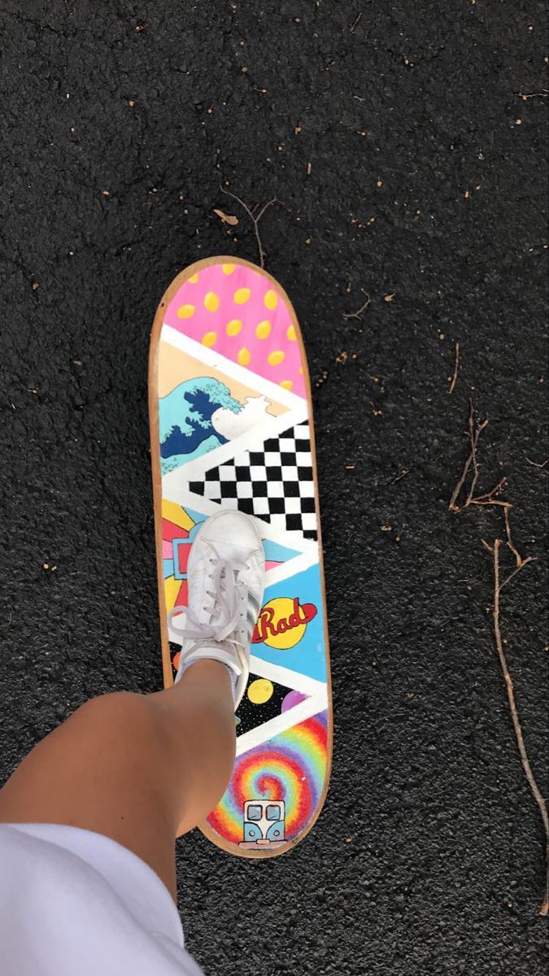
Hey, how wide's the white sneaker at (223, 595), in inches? 3.6in
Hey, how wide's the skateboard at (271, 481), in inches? 8.3in
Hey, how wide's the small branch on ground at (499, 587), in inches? 3.2in
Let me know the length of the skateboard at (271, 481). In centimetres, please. 77.3cm
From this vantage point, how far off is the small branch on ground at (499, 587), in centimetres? 125.4cm
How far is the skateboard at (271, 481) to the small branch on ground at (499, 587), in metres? 0.336m
